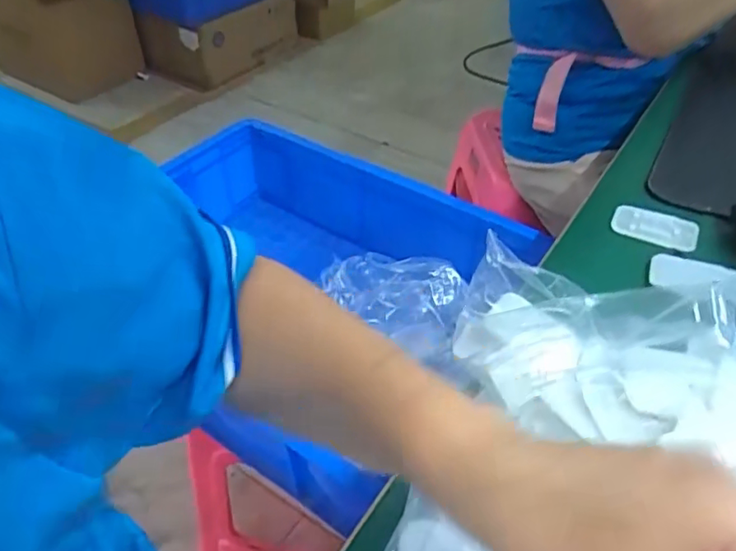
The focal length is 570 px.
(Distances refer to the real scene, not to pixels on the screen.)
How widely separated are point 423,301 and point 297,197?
31.4 centimetres

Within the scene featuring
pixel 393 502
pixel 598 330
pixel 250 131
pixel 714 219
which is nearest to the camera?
pixel 393 502

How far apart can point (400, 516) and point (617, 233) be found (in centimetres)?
32.7

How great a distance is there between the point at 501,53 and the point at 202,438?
88.5 centimetres

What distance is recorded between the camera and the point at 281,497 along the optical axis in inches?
42.91

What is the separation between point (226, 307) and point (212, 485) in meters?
0.545

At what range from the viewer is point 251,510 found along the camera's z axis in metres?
1.115

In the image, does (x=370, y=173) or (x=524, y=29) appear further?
(x=524, y=29)

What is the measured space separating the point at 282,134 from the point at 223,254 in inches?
24.27

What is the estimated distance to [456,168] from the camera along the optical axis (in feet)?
3.768

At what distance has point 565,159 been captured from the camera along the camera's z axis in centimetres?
82.9

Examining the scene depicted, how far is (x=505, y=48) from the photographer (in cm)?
109.8

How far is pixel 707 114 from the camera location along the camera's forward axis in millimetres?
616

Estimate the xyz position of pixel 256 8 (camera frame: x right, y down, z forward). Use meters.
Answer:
(-0.428, -1.025, 2.205)

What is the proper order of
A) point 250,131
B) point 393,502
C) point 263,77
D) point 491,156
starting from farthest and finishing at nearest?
point 263,77
point 491,156
point 250,131
point 393,502

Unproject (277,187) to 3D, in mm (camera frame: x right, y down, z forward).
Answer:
(-146, -140, 920)

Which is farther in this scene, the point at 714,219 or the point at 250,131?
the point at 250,131

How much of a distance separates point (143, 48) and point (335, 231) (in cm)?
186.7

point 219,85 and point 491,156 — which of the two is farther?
point 219,85

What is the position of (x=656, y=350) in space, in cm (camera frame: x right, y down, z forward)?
(19.2, 5.0, 38.2)

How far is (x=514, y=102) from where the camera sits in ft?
2.828

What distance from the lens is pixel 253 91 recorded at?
2.114m

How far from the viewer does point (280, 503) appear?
3.579ft
